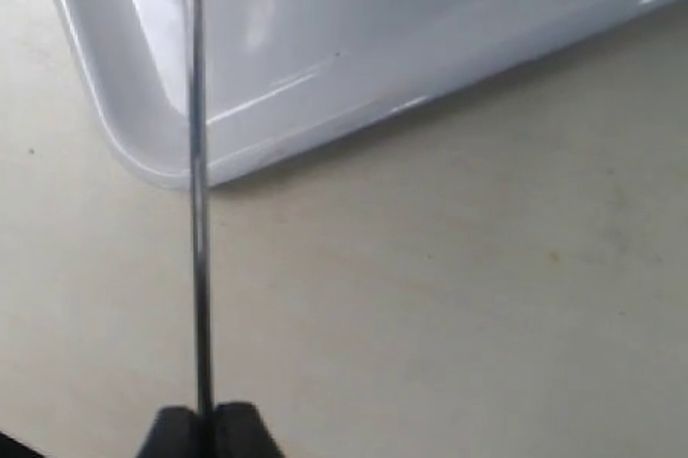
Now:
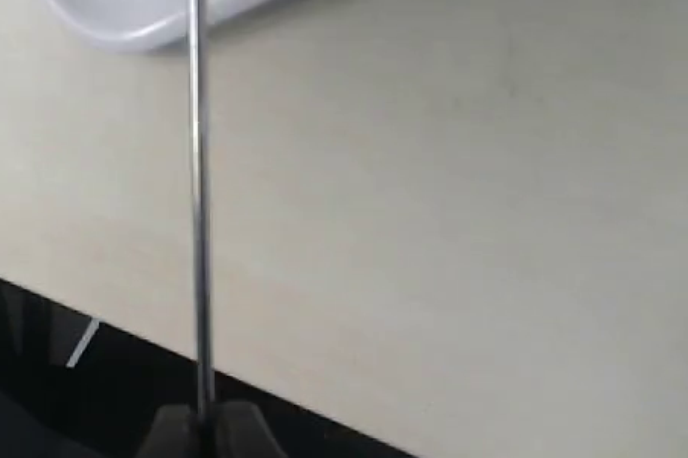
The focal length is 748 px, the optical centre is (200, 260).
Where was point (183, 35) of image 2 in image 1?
[247, 173]
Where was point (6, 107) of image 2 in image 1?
[52, 248]
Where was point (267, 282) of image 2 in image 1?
out of view
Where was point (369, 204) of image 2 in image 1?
[449, 370]
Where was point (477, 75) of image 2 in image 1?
[579, 223]
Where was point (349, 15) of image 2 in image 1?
[429, 157]
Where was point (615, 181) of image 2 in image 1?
out of view
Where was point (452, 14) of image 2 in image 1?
[549, 156]
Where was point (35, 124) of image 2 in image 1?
[80, 266]
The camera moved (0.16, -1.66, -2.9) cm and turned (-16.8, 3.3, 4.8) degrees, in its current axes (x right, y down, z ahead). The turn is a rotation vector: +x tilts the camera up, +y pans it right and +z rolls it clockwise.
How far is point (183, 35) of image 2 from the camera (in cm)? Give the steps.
Match in image 1: (247, 173)
Lens distortion: small
Corrected for the turn = (247, 173) rotated by (16.8, -3.3, -4.8) degrees = (188, -66)
Shift in y = -66 − 35 = -101 px
Pixels from centre = -66 − 260 = -326 px
Depth = (focal length × move down − pixels from centre × move ahead) ÷ shift = (748 × (-1.66) − (-326) × (-2.9)) ÷ (-101) = (-1241.68 − 945.4) ÷ (-101) = -2187.08 ÷ (-101) = 21.7 cm
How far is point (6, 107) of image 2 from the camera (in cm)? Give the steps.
Match in image 1: (52, 248)
Lens distortion: small
Corrected for the turn = (52, 248) rotated by (16.8, -3.3, -4.8) degrees = (-12, 35)
Shift in y = 35 − 107 = -72 px
Pixels from centre = 35 − 260 = -225 px
Depth = (focal length × move down − pixels from centre × move ahead) ÷ shift = (748 × (-1.66) − (-225) × (-2.9)) ÷ (-72) = (-1241.68 − 652.5) ÷ (-72) = -1894.18 ÷ (-72) = 26.3 cm
